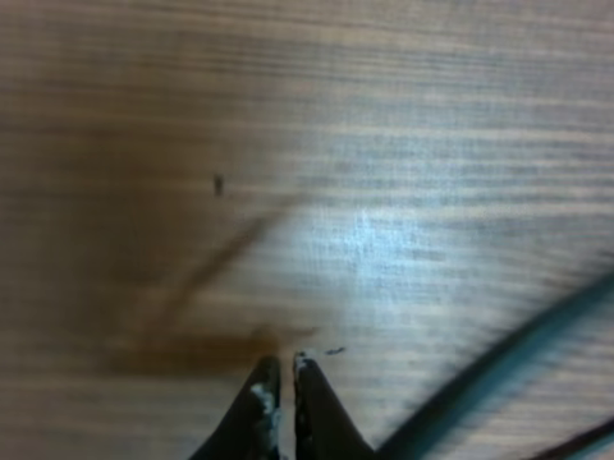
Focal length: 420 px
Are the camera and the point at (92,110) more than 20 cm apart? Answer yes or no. no
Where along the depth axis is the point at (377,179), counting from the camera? 11 cm
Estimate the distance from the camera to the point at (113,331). 11 cm
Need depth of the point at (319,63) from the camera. 11 cm
